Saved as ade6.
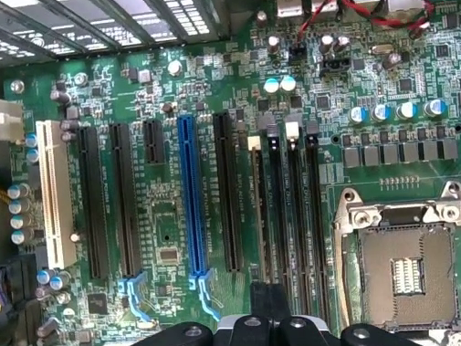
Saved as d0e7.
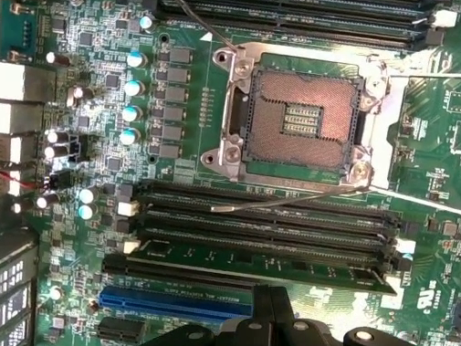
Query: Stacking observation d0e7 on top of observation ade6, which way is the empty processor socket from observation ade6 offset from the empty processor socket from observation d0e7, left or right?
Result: right
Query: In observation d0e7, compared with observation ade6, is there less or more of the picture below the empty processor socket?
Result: more
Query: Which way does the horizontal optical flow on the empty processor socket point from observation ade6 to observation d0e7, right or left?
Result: left
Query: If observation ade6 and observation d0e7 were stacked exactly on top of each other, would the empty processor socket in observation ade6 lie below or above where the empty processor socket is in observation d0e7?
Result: below
